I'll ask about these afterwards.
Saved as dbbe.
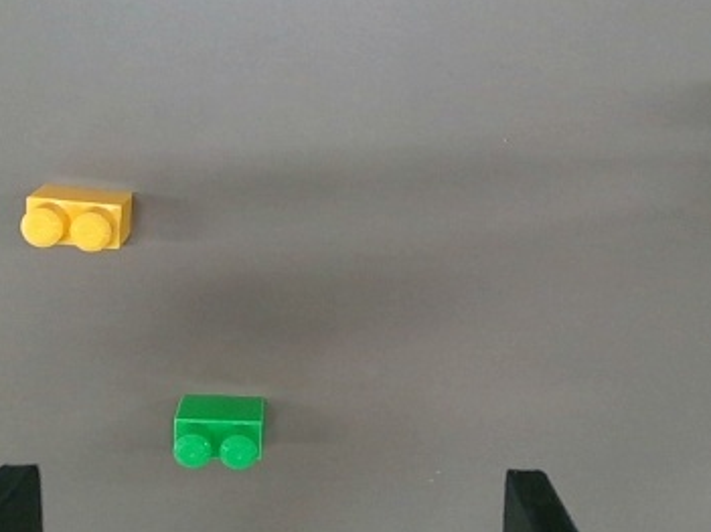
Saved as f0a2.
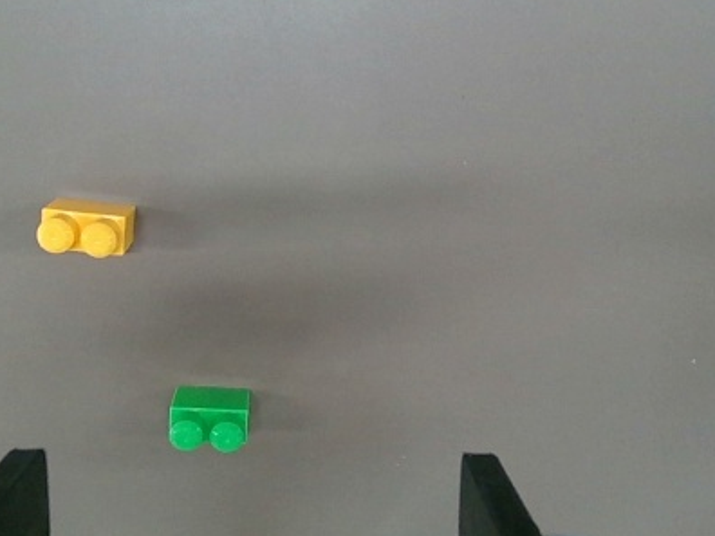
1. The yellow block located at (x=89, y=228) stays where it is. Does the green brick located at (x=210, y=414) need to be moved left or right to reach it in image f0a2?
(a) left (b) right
(a)
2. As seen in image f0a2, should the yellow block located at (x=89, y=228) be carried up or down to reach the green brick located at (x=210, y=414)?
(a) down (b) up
(a)
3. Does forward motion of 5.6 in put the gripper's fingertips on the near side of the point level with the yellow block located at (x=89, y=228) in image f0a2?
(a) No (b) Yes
(b)
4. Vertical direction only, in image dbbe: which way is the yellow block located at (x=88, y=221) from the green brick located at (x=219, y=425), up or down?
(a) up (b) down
(a)
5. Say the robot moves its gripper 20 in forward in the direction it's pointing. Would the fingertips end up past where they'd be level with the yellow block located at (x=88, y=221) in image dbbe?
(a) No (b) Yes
(b)
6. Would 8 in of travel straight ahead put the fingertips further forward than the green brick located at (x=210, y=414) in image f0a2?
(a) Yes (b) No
(b)
